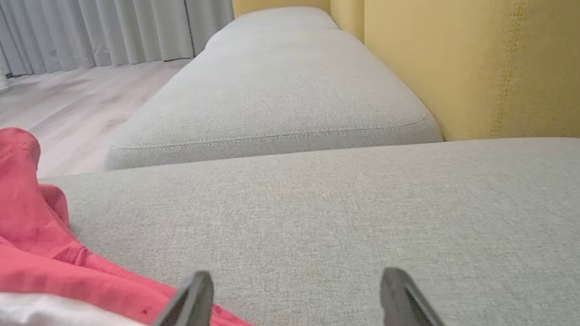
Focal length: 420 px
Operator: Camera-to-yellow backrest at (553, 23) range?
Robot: 54.4 cm
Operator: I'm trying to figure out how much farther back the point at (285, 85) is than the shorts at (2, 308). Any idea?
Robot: 63.7 cm
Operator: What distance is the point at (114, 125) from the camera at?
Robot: 208.5 cm
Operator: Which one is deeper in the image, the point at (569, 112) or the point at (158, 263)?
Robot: the point at (569, 112)
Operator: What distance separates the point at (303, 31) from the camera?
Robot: 157.2 cm
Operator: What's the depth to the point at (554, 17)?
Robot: 54.2 cm
